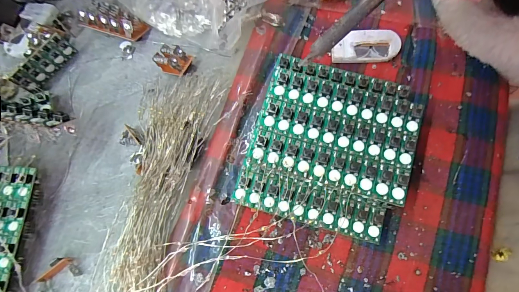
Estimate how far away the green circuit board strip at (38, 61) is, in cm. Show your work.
Opposite edges: (66, 36), (21, 88)
Real size ≈ 5.1 cm
Size in the image = √((66 − 21)² + (88 − 36)²) = 69 px
Focal length ≈ 280 px
Depth = focal length × real size ÷ size in the image = 280 × 5.1 ÷ 69 = 20.7 cm
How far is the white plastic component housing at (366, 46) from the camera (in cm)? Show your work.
Opposite edges: (334, 47), (401, 47)
Real size ≈ 5.1 cm
Size in the image = 401 − 334 = 67 px
Depth = focal length × real size ÷ size in the image = 280 × 5.1 ÷ 67 = 21.3 cm
